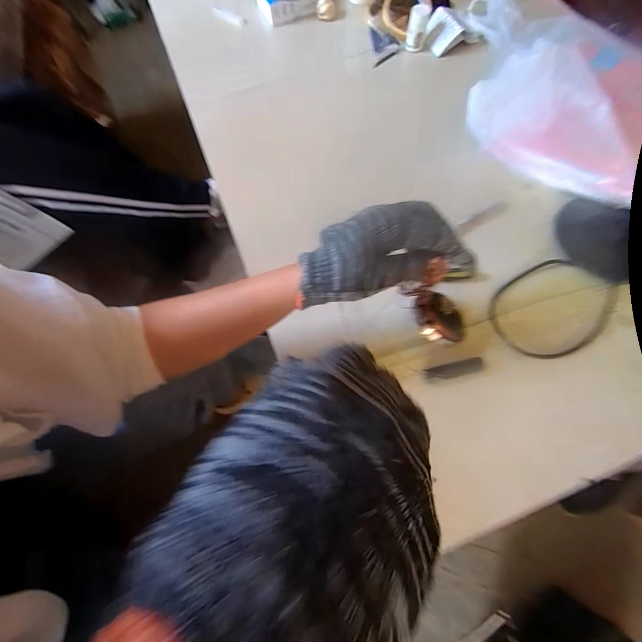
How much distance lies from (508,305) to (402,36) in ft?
1.837

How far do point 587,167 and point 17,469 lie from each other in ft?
2.431

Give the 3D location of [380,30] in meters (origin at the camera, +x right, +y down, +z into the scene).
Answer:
(0.119, -0.579, 0.620)

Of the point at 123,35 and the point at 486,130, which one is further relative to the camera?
the point at 123,35

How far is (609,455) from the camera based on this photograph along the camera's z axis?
0.363 metres

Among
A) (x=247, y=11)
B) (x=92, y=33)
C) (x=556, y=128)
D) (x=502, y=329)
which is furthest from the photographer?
(x=92, y=33)

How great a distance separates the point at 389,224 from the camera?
0.253m

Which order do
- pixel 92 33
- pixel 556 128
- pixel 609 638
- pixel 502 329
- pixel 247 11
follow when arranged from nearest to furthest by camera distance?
1. pixel 502 329
2. pixel 556 128
3. pixel 609 638
4. pixel 247 11
5. pixel 92 33

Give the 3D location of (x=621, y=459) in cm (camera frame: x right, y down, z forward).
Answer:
(34.4, 15.8, 35.6)

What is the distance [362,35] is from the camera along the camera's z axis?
2.082 feet

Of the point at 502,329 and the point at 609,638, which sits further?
the point at 609,638

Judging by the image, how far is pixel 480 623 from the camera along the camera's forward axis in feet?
2.147

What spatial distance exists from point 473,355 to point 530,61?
1.412 ft

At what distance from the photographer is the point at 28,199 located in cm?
50.7

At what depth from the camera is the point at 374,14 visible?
63.6cm

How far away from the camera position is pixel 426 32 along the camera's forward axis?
592 millimetres

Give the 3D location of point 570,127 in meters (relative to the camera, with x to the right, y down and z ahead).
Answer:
(0.369, -0.286, 0.461)

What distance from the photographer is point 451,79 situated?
0.634 meters

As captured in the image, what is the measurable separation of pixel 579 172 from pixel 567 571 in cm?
75.8

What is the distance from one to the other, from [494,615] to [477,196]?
840mm

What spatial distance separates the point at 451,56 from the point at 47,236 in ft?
2.713

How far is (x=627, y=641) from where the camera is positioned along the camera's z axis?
1.717 ft

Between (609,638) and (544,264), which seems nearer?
(544,264)
